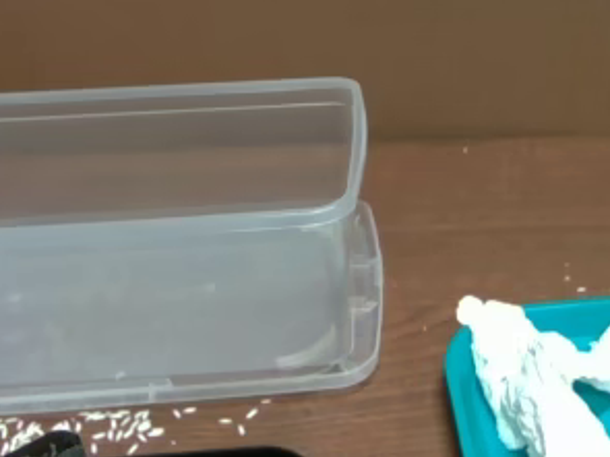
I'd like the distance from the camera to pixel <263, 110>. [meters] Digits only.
0.444
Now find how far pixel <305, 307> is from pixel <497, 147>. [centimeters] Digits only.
31.7
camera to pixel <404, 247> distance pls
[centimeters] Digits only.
45.5
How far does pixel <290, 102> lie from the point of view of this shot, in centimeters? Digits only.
43.6
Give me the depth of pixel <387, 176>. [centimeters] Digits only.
54.9
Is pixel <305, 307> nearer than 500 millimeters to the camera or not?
Yes.
